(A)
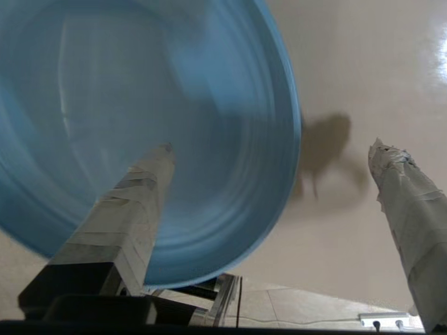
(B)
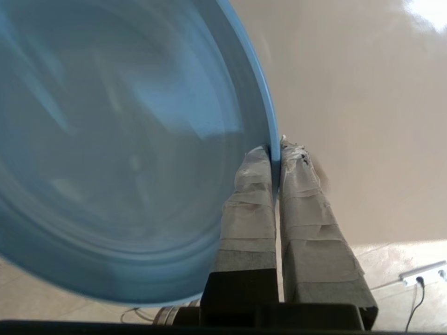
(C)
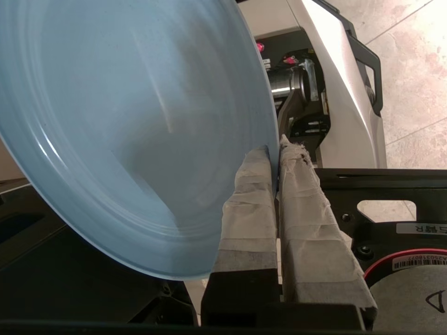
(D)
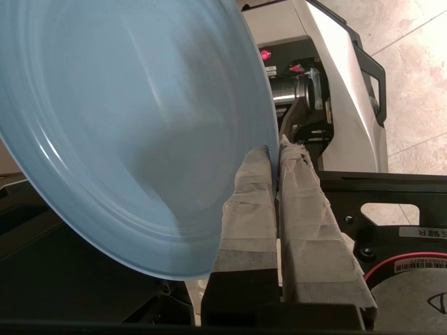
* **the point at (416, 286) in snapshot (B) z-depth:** 1.39 m
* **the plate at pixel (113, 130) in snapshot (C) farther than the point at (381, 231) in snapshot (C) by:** 0.05 m
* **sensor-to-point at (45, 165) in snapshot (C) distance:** 0.22 m
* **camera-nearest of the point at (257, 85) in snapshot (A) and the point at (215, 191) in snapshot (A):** the point at (257, 85) in snapshot (A)
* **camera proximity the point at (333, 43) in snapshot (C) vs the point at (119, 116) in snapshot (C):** the point at (119, 116) in snapshot (C)
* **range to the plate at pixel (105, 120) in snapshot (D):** 0.23 m
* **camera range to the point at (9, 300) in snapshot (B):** 1.86 m
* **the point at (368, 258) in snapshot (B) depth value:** 1.36 m
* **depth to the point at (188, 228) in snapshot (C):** 0.22 m
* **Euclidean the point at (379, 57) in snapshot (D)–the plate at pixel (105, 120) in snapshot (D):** 0.94 m
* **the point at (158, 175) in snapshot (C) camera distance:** 0.23 m
